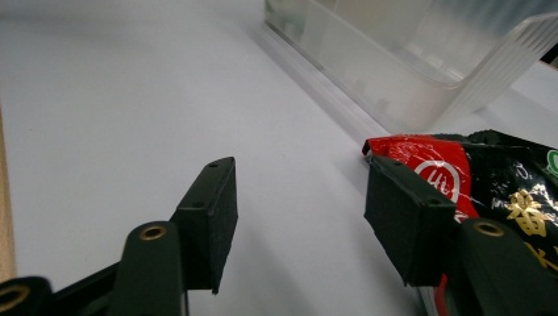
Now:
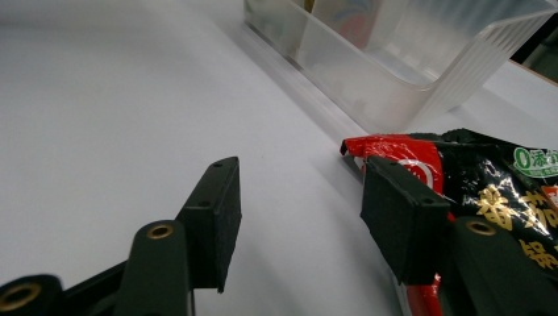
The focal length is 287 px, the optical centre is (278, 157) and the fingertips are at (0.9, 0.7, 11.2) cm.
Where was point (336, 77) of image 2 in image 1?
[358, 76]
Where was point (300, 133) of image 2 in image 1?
[321, 133]
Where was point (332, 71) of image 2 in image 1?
[353, 70]
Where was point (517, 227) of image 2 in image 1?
[552, 233]
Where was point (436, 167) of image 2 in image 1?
[463, 169]
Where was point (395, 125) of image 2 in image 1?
[418, 126]
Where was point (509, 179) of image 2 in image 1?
[543, 183]
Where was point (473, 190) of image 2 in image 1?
[503, 193]
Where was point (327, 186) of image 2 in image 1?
[349, 186]
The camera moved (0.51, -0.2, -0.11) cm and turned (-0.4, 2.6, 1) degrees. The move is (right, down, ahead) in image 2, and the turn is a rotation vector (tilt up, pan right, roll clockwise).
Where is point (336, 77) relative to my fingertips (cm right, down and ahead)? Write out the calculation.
In image 1: (358, 76)
Lens distortion: small
Without the rotation = (358, 76) rotated by (0.4, -2.6, -1) degrees = (343, 74)
Shift in x = 343 - 336 = 7 px, too small to triangulate
Estimated depth ≈ 22.2 cm
Right of the camera = (x - centre x) × depth / focal length = (336 - 278) × 22.2 / 287 = 4.5 cm
Down from the camera = (y - centre y) × depth / focal length = (77 - 157) × 22.2 / 287 = -6.2 cm
From the fingertips = (right, down, depth) - fingertips = (4.5, -6.2, 22.2) - (0.9, 0.7, 11.2) = (3.6, -6.9, 11.0) cm
Between the fingers? no
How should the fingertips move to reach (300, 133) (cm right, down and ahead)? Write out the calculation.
In image 1: (321, 133)
Lens distortion: small
Without the rotation = (321, 133) rotated by (0.4, -2.6, -1) degrees = (307, 130)
Shift in x = 307 - 300 = 7 px, too small to triangulate
Estimated depth ≈ 20.9 cm
Right of the camera = (x - centre x) × depth / focal length = (300 - 278) × 20.9 / 287 = 1.6 cm
Down from the camera = (y - centre y) × depth / focal length = (133 - 157) × 20.9 / 287 = -1.7 cm
From the fingertips = (right, down, depth) - fingertips = (1.6, -1.7, 20.9) - (0.9, 0.7, 11.2) = (0.7, -2.4, 9.7) cm
Between the fingers? no
